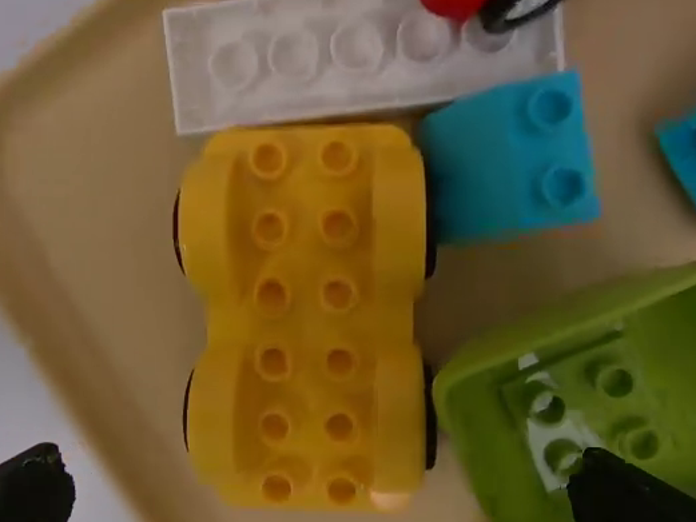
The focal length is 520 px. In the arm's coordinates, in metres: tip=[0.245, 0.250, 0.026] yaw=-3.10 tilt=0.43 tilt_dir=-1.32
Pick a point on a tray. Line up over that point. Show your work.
Tray: pixel (79, 136)
Going straight down, the gripper lands at: (331, 422)
Gap right in the picture ≈ -0.076 m
Gap up in the picture ≈ 0.077 m
Picture right, in the arm's axes = (cos(yaw), sin(yaw)) = (cos(-3.10), sin(-3.10)) = (-0.999, -0.042)
Picture up, in the arm's axes = (-sin(yaw), cos(yaw)) = (0.042, -0.999)
Move = gap right × picture right + gap up × picture up = -0.076 × (-0.999, -0.042) + 0.077 × (0.042, -0.999) = (0.079, -0.074) m
Target = tip + move = (0.245, 0.250) + (0.079, -0.074) = (0.324, 0.176) m
Distance to move = √(0.079² + (-0.074)²) = 0.108 m
Lined up before the move (within 0.02 m)? 0.108 ≥ 0.02, so no
